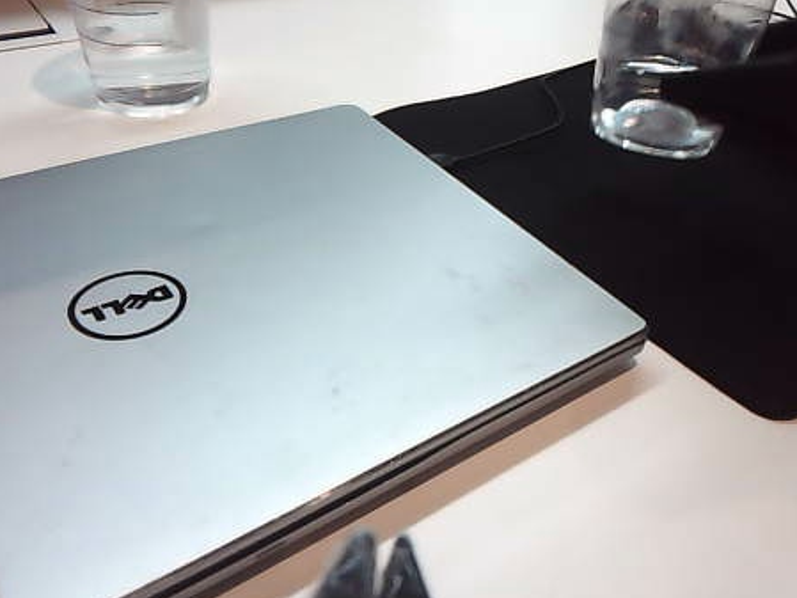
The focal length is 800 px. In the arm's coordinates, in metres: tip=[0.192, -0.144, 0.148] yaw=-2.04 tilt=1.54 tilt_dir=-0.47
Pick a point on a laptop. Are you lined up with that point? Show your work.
Laptop: pixel (199, 346)
Spot straight below the gripper: below the picture
Gap right in the picture ≈ -0.080 m
Gap up in the picture ≈ 0.161 m
Picture right, in the arm's axes = (cos(yaw), sin(yaw)) = (cos(-2.04), sin(-2.04)) = (-0.452, -0.892)
Picture up, in the arm's axes = (-sin(yaw), cos(yaw)) = (0.892, -0.452)
Move = gap right × picture right + gap up × picture up = -0.080 × (-0.452, -0.892) + 0.161 × (0.892, -0.452) = (0.180, -0.001) m
Target = tip + move = (0.192, -0.144) + (0.180, -0.001) = (0.372, -0.145) m
Length of the move = √(0.180² + (-0.001)²) = 0.180 m
Lined up (within 0.02 m)? 0.180 ≥ 0.02, so no
